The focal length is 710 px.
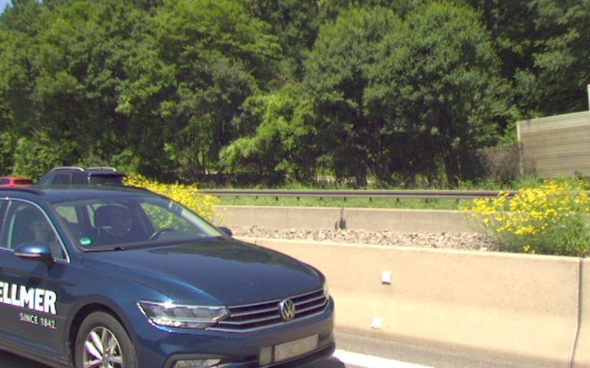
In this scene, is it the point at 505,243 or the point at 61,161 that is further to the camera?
the point at 61,161

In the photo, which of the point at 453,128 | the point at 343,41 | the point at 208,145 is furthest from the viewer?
the point at 208,145

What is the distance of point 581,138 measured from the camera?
28.8 m

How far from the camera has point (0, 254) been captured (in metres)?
5.43

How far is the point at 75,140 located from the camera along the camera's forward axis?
50075 mm

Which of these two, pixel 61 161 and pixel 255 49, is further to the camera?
pixel 61 161

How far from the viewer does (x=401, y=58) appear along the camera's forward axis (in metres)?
30.1

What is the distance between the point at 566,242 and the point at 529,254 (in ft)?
3.05

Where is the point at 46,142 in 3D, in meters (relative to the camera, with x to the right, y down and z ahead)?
(-18.17, -2.92, 52.01)

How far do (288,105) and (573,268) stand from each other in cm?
3424

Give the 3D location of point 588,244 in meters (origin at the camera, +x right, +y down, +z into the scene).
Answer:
(2.69, 0.53, 6.57)

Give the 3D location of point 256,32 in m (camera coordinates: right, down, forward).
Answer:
(-2.40, -9.23, 44.23)

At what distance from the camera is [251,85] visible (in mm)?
41925

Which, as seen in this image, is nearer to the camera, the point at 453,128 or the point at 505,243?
the point at 505,243

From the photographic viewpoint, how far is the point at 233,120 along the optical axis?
40.4 m

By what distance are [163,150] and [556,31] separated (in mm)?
26488

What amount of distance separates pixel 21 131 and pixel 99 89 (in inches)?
713

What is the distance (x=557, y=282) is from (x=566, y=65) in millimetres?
36338

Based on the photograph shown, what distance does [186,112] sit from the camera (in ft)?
131

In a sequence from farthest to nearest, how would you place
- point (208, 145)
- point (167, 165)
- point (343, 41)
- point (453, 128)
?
point (167, 165) > point (208, 145) > point (343, 41) > point (453, 128)

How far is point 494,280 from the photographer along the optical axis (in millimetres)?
5931

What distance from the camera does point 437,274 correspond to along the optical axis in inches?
248

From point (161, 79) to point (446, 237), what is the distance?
36811 mm
